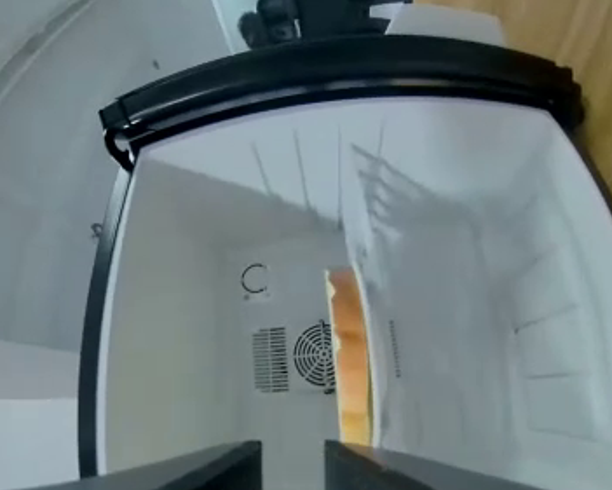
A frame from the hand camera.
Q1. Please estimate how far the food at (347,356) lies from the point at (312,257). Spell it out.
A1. twenty-four centimetres

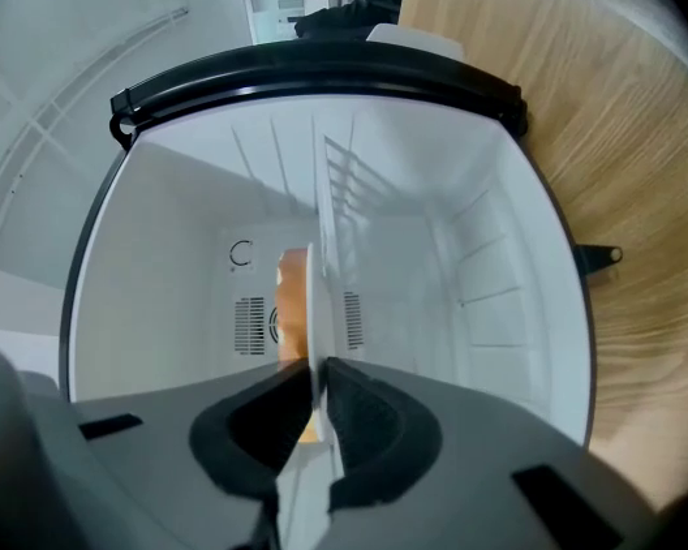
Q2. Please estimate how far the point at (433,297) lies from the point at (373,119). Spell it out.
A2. twenty-five centimetres

